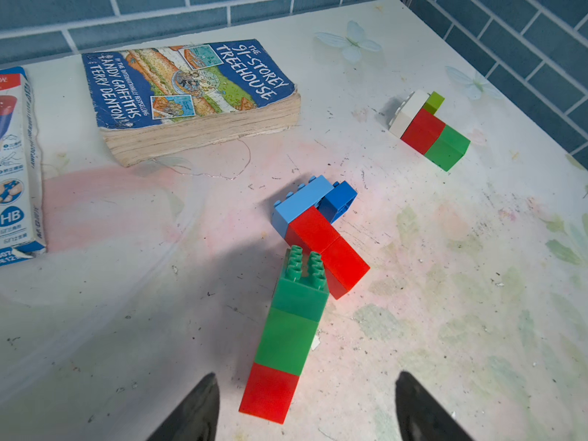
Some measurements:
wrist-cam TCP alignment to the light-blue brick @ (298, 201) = 0.8 centimetres to the left / 1.0 centimetres up
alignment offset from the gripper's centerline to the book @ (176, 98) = 13.2 centimetres to the left / 9.1 centimetres up
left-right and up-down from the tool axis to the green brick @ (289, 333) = 1.0 centimetres to the left / 2.3 centimetres down
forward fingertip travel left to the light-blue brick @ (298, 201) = 15.9 centimetres
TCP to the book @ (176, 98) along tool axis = 22.0 centimetres
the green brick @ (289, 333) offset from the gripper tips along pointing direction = 4.1 centimetres
